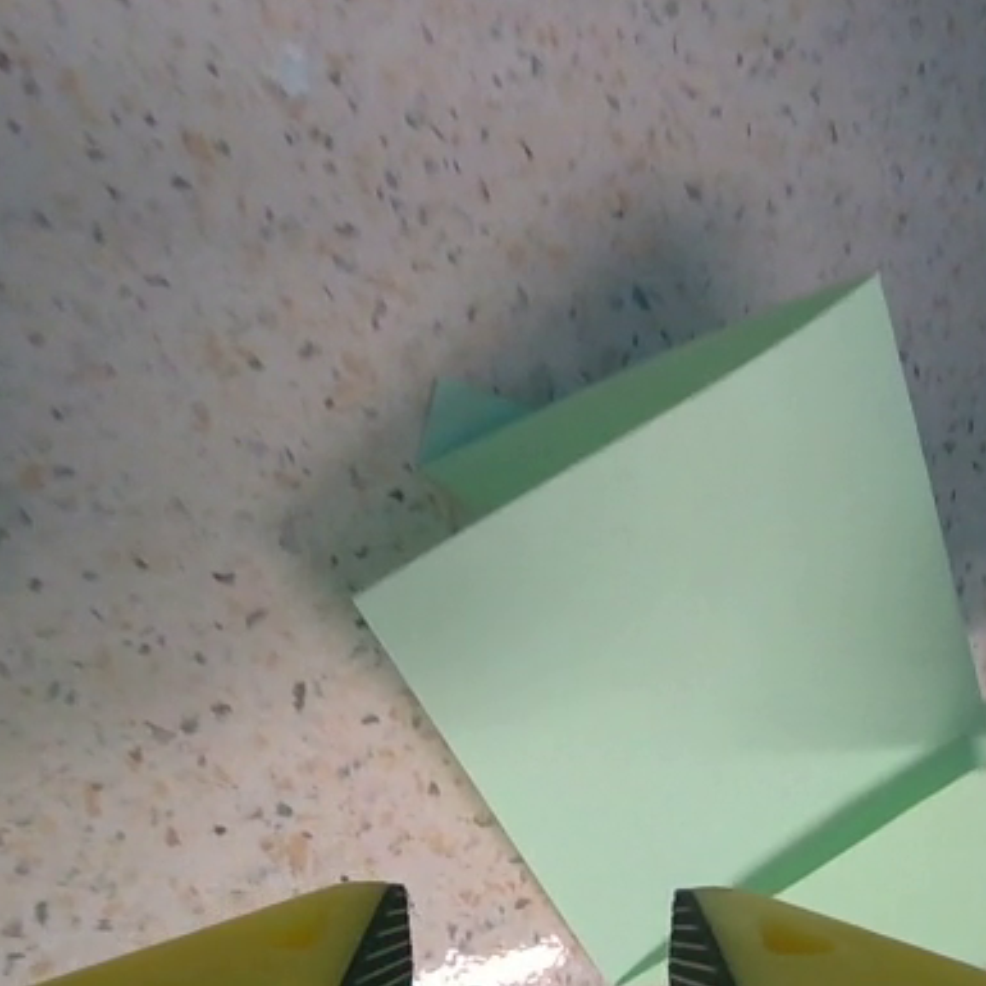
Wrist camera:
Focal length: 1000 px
Align with the paper at column 685, row 644: left or right?
Right
Would moving the gripper 33 mm in its pointing direction leave it still before the paper at column 685, row 644? Return a boolean.
True
